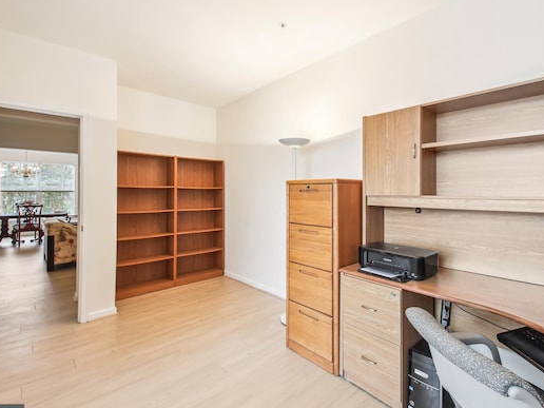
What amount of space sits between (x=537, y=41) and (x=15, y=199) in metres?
11.9

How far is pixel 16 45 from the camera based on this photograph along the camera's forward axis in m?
2.72

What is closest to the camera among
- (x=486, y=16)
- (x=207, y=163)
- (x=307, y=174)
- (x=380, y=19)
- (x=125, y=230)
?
(x=486, y=16)

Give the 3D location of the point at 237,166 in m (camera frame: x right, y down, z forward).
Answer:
(-0.51, -0.58, 4.34)

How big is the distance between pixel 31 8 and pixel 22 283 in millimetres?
3733

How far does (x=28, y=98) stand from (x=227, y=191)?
2499 mm

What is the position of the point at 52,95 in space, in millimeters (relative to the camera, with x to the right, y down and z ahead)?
(-2102, -1046, 2857)

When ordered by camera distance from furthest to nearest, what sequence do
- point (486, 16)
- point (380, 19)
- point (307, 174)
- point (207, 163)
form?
1. point (207, 163)
2. point (307, 174)
3. point (380, 19)
4. point (486, 16)

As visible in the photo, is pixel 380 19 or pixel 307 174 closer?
pixel 380 19

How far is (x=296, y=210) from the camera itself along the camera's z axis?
2388mm

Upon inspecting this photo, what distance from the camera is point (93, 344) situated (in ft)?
8.55

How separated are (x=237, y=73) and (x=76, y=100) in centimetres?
170

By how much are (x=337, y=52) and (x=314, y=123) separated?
74 cm

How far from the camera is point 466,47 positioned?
1.93 metres

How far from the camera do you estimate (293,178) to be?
3.35m

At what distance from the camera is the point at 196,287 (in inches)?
160

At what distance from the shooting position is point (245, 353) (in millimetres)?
2396

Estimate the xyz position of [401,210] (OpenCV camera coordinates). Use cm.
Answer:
(106, 5, 225)

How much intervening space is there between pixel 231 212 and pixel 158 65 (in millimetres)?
2180

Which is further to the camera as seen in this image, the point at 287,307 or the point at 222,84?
the point at 222,84

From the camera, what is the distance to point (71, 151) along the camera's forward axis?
19.9 ft

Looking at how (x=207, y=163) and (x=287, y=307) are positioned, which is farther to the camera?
(x=207, y=163)

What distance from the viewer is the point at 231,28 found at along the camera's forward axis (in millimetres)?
2535
